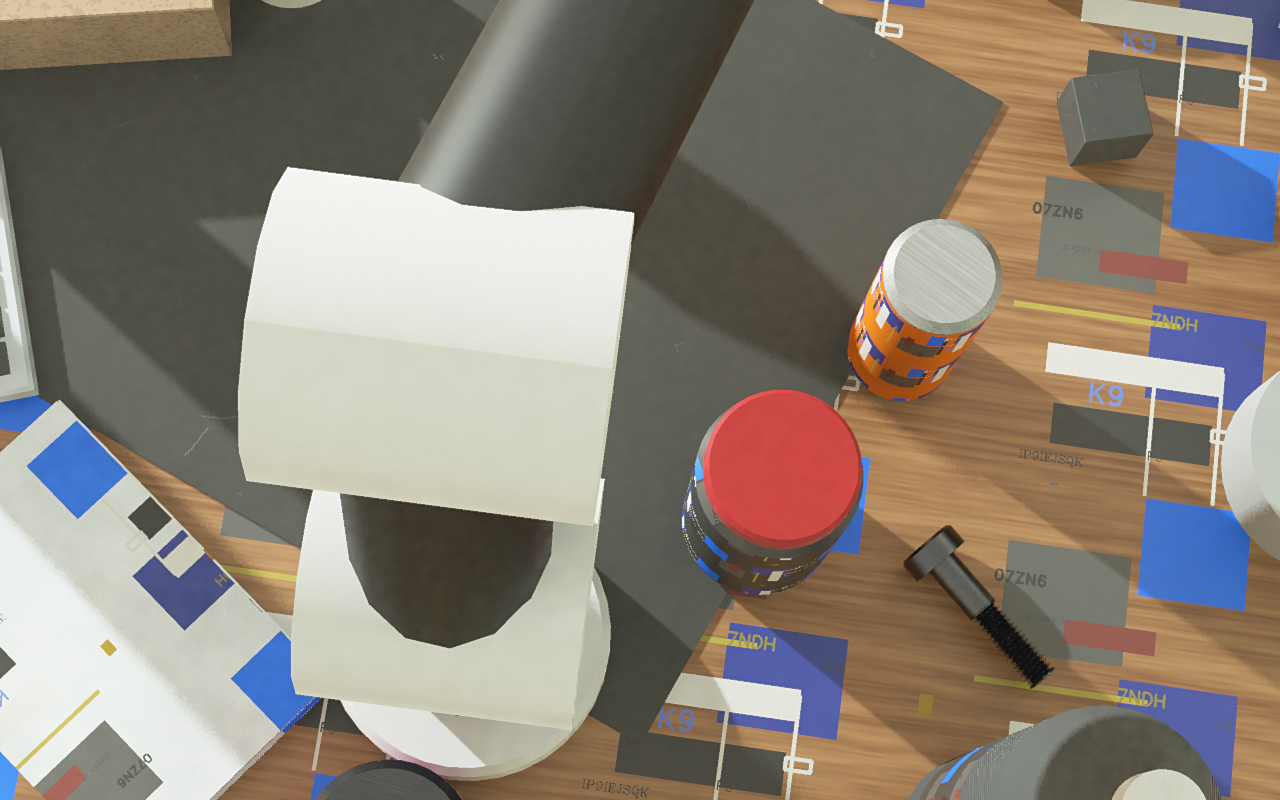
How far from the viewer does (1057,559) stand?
3.495 feet

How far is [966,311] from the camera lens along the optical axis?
3.122 ft

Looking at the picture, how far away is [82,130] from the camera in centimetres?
109.8

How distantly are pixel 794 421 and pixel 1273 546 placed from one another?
276mm

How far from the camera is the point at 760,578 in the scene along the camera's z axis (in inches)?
39.36

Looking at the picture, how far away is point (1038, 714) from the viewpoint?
3.436 feet

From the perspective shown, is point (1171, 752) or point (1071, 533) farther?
point (1071, 533)

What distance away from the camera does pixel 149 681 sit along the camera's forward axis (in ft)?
3.341

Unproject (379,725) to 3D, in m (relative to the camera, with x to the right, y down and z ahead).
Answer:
(-0.120, 0.149, 0.999)

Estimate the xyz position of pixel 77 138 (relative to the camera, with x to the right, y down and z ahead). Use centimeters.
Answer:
(-28.3, -13.2, 109.7)

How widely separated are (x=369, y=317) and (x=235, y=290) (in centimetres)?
45.4

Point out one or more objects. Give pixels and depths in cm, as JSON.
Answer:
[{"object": "jar", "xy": [771, 491], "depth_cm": 93.1}, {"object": "can", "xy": [924, 309], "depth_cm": 95.1}]

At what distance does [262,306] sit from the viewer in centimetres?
64.4

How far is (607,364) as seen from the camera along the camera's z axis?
0.644 meters

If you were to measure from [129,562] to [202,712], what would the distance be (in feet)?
0.262

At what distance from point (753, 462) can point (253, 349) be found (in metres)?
0.334

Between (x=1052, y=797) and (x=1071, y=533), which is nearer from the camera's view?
(x=1052, y=797)

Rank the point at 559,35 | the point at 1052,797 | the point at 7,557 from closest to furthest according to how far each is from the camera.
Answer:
1. the point at 559,35
2. the point at 1052,797
3. the point at 7,557
